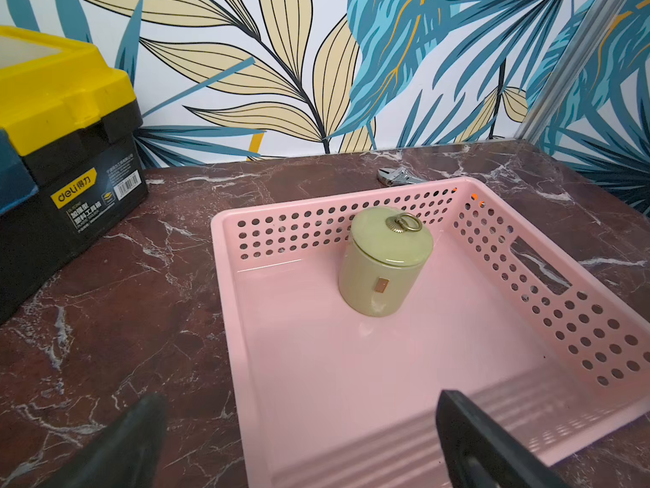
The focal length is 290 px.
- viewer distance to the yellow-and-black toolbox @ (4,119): 8 inches
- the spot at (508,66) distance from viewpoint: 25 inches
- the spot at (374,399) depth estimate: 10 inches
